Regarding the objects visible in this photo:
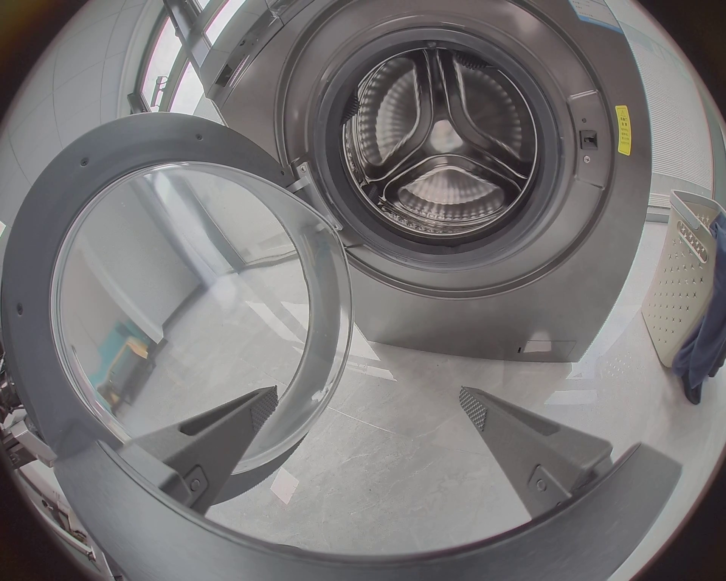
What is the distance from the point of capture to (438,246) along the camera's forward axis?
0.331 m

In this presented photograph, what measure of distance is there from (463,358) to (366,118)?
69.2 centimetres

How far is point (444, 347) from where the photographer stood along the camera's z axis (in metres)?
0.466

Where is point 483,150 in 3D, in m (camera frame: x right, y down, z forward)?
(0.280, -0.328, 0.356)

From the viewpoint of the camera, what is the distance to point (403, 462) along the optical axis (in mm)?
347

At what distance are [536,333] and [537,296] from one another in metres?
0.104

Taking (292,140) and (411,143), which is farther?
(411,143)

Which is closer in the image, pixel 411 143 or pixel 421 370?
pixel 411 143

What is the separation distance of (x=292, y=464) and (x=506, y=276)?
2.232 ft

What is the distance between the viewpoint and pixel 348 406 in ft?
1.674

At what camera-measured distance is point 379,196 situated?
56.3cm

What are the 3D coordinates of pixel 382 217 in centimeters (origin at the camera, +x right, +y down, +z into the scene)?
(3.7, -14.3, 37.1)

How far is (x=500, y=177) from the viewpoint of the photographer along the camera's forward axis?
0.383m

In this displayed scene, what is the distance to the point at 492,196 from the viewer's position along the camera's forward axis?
16.58 inches

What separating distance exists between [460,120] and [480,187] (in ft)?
0.568

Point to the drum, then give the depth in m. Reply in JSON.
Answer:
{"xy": [445, 143], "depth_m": 0.384}

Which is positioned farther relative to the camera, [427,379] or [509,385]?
[427,379]

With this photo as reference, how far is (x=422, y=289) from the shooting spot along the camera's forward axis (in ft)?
1.204
